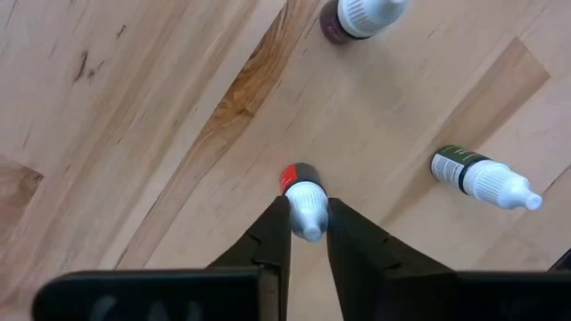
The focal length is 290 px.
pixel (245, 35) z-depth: 4.6 inches
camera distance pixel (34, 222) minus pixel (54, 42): 0.8 inches
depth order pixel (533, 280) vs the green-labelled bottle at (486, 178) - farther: the green-labelled bottle at (486, 178)
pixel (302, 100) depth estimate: 5.0 inches
